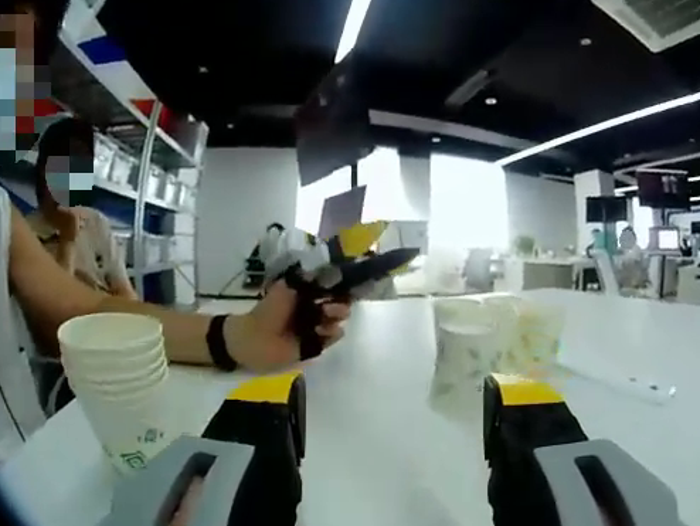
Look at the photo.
In this photo, of the spot at (493, 165) and the spot at (362, 271), the one closer to the camera is the spot at (362, 271).
Judging by eye, the spot at (193, 135) is 3.00 m from the camera.
As for the spot at (489, 148) and the spot at (397, 489), the farther away is the spot at (489, 148).
As the crow flies, the spot at (489, 148) to the spot at (228, 226) is 4.78 m.
